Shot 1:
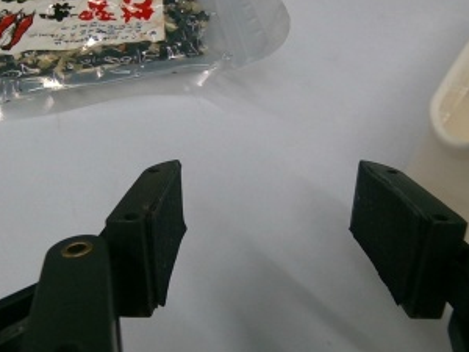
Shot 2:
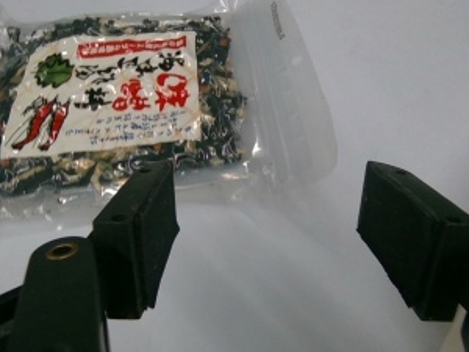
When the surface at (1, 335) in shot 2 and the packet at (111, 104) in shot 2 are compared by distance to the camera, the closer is the surface at (1, 335) in shot 2.
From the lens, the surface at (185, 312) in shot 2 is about 165 mm away.
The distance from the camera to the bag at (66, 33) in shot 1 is 208 mm.
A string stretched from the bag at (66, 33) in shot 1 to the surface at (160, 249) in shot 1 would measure 188 mm.
